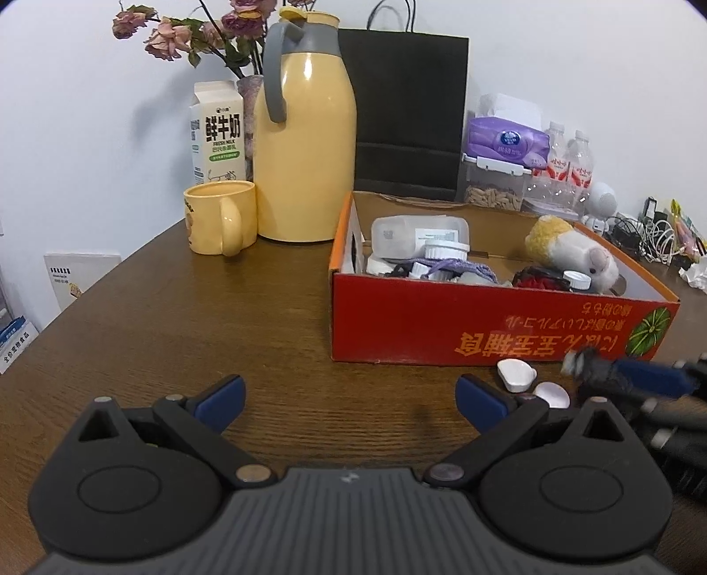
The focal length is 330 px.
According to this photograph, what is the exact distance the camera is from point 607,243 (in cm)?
31.6

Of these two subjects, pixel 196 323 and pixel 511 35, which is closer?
pixel 196 323

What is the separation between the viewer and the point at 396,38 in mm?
400

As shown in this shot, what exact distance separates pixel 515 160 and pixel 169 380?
0.534 metres

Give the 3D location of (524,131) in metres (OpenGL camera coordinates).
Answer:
(0.272, 0.258, -0.420)

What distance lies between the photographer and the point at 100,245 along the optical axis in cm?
73.5

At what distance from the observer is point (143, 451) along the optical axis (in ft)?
0.187

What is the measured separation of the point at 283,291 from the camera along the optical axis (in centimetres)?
31.7

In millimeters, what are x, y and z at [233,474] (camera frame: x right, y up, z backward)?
(-24, -36, -56)

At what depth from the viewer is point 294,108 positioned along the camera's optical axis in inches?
13.20

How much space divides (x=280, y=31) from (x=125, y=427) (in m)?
0.376

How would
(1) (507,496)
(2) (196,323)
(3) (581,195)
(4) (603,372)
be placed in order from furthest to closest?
(3) (581,195), (2) (196,323), (4) (603,372), (1) (507,496)

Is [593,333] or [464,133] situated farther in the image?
[464,133]

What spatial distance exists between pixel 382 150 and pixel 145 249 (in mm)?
392

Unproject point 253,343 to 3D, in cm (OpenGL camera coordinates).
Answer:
(-7.6, -3.7, -24.6)

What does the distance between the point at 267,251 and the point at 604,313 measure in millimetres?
365

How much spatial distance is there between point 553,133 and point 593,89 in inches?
6.79

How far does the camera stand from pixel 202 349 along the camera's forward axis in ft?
0.772

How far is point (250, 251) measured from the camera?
396 millimetres

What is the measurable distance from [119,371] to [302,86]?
34.9 centimetres

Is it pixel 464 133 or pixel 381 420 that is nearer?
pixel 381 420

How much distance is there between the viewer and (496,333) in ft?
0.690

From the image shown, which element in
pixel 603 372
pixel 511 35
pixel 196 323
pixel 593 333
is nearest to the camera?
pixel 603 372
